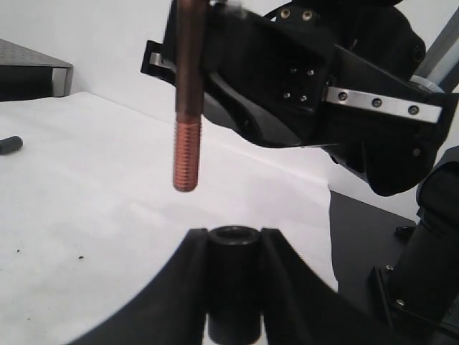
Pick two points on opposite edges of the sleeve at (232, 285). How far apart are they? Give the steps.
Actual size: about 1.5 cm
Opposite edges: (207, 285), (260, 285)
Size in pixels = 260 - 207 = 53 px
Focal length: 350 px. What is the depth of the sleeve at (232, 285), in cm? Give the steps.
Distance from the camera = focal length * actual size / size in pixels = 350 * 1.5 / 53 = 9.9 cm
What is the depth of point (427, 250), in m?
0.367
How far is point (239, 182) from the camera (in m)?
0.591
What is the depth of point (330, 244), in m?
0.483
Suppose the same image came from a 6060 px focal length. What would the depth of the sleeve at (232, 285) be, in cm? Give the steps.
Distance from the camera = focal length * actual size / size in pixels = 6060 * 1.5 / 53 = 171.5 cm
